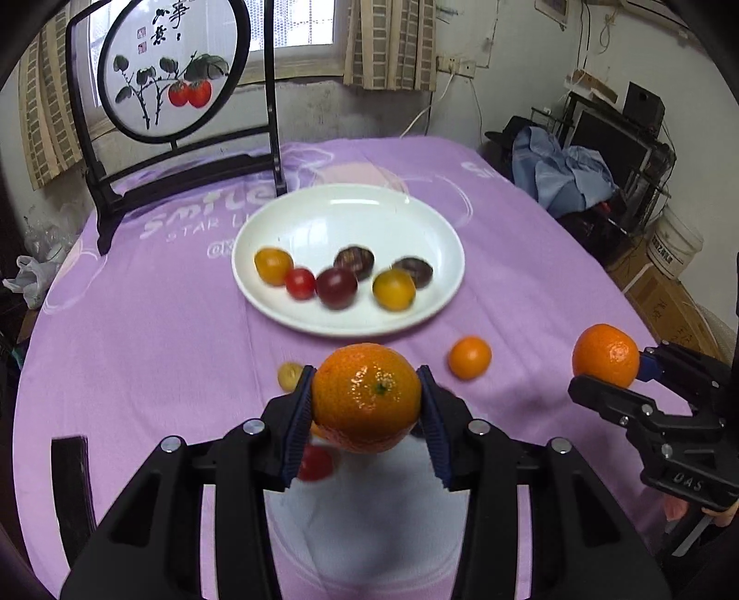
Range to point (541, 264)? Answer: The estimated depth of point (541, 264) from the camera is 34.1 cm.
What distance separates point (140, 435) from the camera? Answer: Relative to the camera, point (140, 435) sits at a depth of 17.6 cm.
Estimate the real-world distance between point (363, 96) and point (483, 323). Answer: The distance of point (363, 96) from point (483, 323) is about 103.7 cm.
